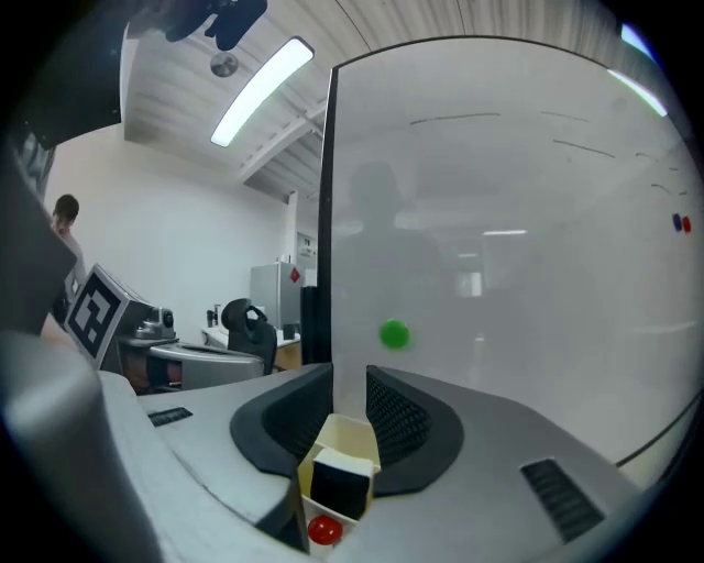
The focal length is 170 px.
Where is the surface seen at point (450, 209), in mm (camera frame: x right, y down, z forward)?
(101, -72, 150)

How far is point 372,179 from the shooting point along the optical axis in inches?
7.49

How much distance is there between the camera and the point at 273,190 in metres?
2.630

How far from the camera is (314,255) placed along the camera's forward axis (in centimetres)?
314.3

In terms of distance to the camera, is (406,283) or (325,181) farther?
(325,181)

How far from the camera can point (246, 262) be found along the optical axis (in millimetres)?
2221

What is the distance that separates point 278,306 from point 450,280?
2146mm

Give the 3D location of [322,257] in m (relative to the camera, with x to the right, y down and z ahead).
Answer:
(-0.037, -0.027, 0.206)

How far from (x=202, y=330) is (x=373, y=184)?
2435 millimetres

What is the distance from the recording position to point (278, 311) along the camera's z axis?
199.3 cm

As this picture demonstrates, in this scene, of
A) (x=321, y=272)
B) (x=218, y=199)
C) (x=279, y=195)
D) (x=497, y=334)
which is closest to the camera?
(x=497, y=334)

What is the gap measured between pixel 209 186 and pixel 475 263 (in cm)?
293.2

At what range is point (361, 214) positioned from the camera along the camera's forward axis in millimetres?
193

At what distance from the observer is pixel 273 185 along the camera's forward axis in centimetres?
260.1

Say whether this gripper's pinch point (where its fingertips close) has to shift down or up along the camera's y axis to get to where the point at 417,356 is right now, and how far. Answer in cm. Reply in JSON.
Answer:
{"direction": "down", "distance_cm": 2.6}

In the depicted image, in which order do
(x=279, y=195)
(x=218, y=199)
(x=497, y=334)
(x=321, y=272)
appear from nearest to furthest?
(x=497, y=334) → (x=321, y=272) → (x=218, y=199) → (x=279, y=195)

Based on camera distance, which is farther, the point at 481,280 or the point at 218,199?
the point at 218,199

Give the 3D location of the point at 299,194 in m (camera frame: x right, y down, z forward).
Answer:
(-1.006, -1.630, 2.897)

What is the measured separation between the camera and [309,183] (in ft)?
8.853

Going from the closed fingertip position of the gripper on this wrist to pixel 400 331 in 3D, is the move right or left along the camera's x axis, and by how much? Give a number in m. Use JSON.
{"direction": "right", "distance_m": 0.056}

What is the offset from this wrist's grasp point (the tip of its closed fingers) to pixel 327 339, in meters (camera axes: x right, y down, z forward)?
(-0.024, 0.020, 0.088)

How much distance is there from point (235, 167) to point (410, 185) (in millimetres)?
3102

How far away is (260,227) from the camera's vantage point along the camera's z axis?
95.36 inches

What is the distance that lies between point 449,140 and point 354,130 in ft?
0.471

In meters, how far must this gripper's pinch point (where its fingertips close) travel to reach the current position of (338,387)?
0.118

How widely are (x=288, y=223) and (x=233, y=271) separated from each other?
130.5 cm

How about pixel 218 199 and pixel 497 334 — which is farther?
pixel 218 199
